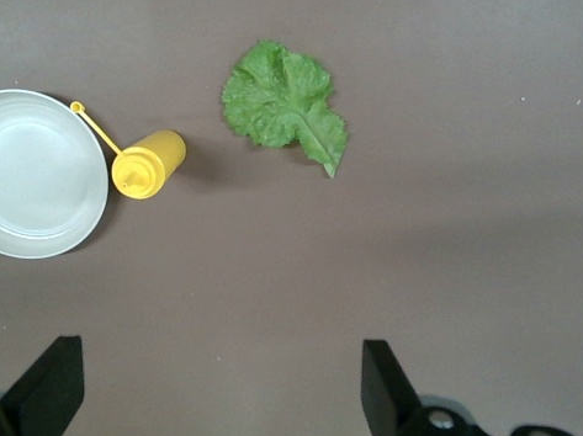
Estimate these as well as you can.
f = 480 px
Which has less clearance from the photo's bottom edge, the lettuce leaf or the yellow squeeze bottle located at (144, 165)?
the yellow squeeze bottle
If a gripper meant to grasp the rightmost of the lettuce leaf or the yellow squeeze bottle located at (144, 165) in the image slipped onto the other one, which did it end up grasping?
the yellow squeeze bottle
Which side of the lettuce leaf needs a block so the yellow squeeze bottle located at (144, 165) can't slide sideways into it, right or left, from the camera's view?
left
